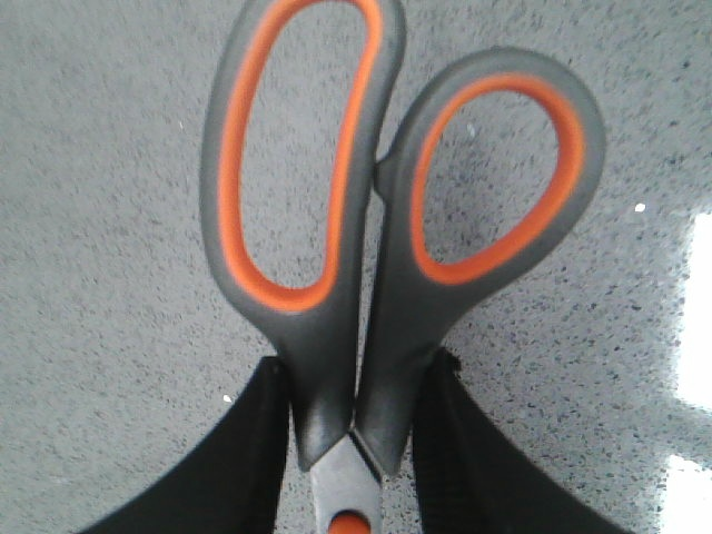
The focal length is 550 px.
Question: Could you tell me how far apart the scissors located at x=335, y=279 and pixel x=706, y=477 really are (cm)? Round it. Leave out the unit.
Answer: 23

Question: Tell me whether pixel x=567, y=147 is closer to the camera than pixel x=230, y=385.
Answer: Yes.

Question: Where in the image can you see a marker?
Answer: No marker visible.

